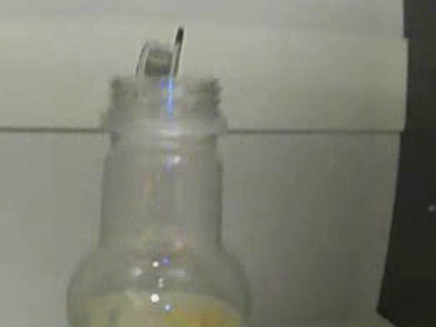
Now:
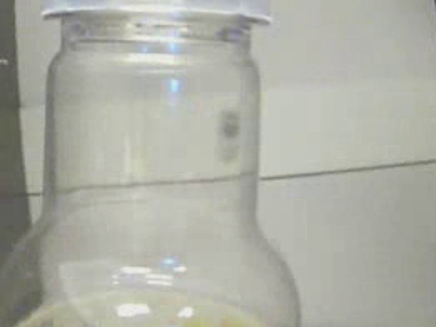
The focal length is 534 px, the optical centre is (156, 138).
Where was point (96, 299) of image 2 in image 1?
moved
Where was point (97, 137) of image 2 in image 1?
moved
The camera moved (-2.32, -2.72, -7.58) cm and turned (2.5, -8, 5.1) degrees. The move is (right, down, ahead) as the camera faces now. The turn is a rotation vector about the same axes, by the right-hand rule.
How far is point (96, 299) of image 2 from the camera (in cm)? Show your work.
In image 1: it moved, so can't triangulate
Depth: about 8.2 cm
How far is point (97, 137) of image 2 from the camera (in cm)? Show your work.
In image 1: it moved, so can't triangulate
Depth: about 8.6 cm
